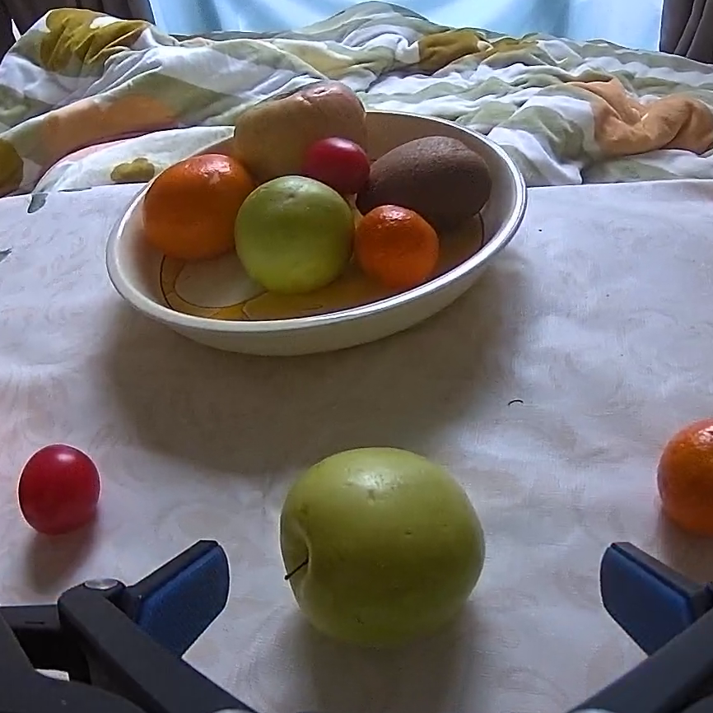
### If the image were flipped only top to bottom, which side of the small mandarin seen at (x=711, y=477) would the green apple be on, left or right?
Left

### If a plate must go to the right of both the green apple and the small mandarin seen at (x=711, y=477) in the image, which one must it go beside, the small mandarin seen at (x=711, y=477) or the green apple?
The small mandarin

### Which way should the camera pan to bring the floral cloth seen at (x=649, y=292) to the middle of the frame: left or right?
Right

